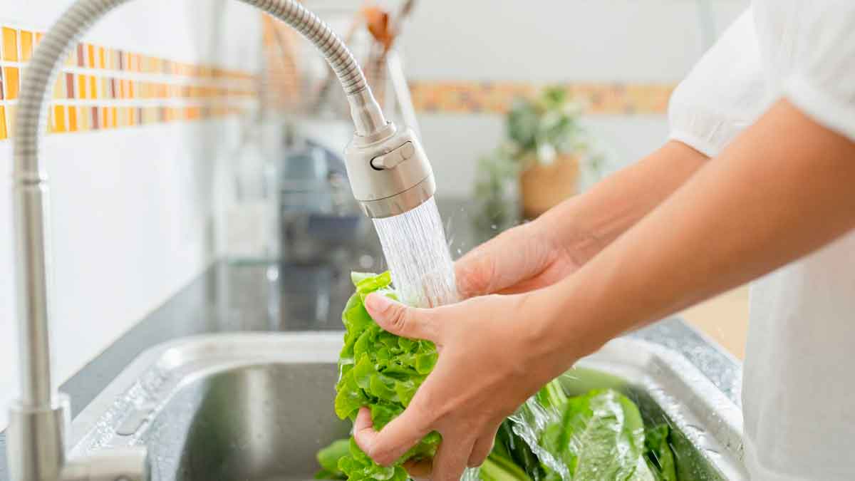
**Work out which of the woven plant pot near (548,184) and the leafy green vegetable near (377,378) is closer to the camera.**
The leafy green vegetable

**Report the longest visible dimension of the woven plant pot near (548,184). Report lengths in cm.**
~10.3 centimetres

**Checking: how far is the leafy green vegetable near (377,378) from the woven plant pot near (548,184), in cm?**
~107.4 centimetres

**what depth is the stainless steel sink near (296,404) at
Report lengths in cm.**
~119.7 centimetres

